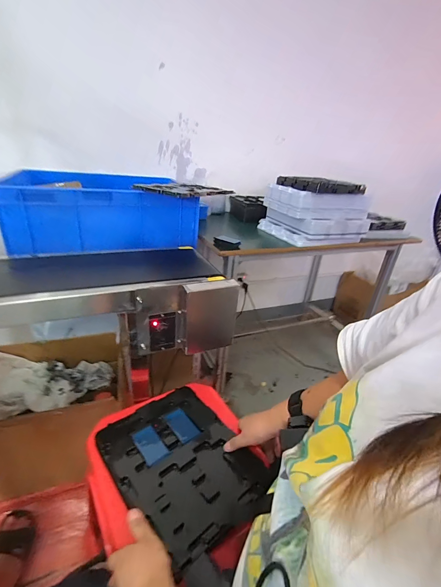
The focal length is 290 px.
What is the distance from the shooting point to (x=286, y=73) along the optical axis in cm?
96.3

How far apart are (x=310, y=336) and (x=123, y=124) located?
1.486 metres

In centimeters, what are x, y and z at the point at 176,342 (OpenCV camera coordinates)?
(-10.4, 11.5, 67.4)

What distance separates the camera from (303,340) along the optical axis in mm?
1806

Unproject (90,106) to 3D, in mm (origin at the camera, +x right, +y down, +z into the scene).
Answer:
(-489, -703, 1081)

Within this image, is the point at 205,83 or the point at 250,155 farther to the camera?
the point at 250,155

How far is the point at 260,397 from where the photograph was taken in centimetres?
133.6

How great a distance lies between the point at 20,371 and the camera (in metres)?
0.900

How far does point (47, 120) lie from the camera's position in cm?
109.0

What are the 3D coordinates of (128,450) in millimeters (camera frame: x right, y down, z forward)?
(-170, 289, 528)

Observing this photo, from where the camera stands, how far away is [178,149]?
1244 mm

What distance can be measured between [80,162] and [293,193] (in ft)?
2.976

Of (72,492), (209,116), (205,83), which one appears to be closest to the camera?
(72,492)

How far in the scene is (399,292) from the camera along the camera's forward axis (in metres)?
1.943

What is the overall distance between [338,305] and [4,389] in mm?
1894

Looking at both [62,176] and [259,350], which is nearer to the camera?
[62,176]

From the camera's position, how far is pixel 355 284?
6.514 ft

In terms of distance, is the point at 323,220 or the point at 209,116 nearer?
the point at 323,220

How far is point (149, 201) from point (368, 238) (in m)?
0.968

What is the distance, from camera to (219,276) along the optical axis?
0.673m

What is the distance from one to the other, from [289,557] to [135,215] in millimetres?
823

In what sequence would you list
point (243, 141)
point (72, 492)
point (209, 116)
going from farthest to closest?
point (243, 141)
point (209, 116)
point (72, 492)

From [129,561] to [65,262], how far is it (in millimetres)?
591
